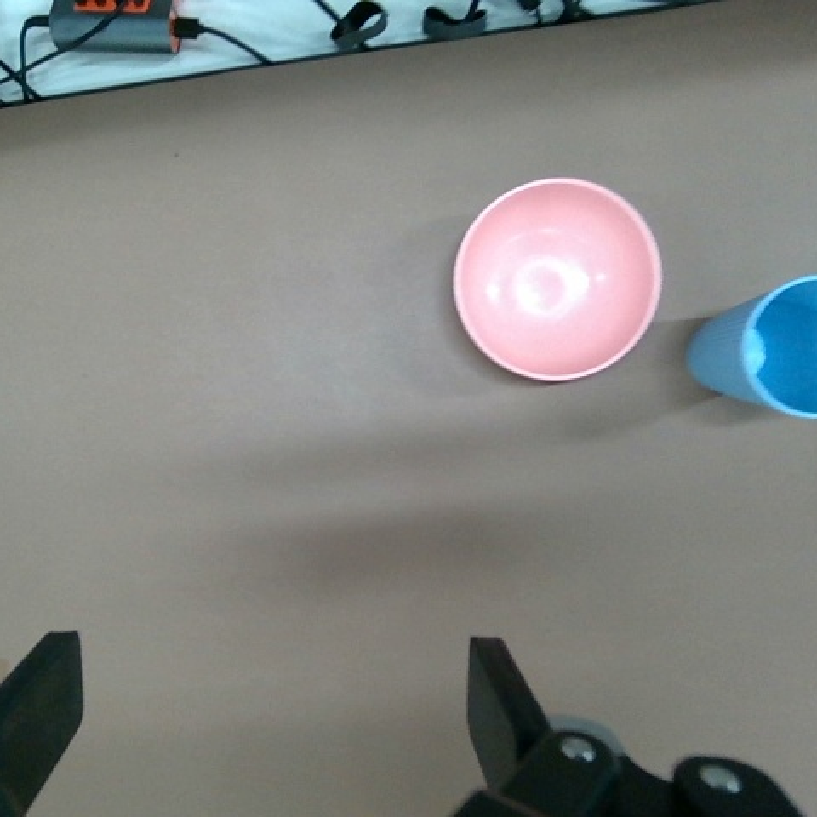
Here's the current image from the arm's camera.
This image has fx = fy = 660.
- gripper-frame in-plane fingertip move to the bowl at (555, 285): right by 0.18 meters and up by 0.11 meters
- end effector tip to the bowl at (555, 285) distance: 0.40 meters
